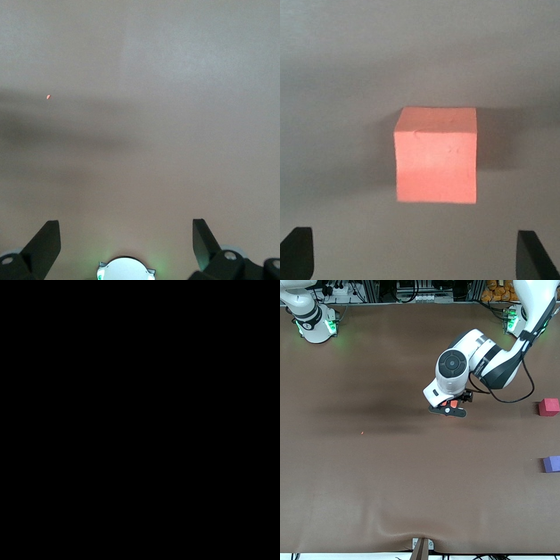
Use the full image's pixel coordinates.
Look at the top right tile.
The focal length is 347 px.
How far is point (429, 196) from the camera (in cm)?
26.2
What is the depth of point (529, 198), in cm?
32.4
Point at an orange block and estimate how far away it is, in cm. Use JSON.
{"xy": [434, 156], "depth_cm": 25.0}
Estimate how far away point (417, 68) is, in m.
0.288
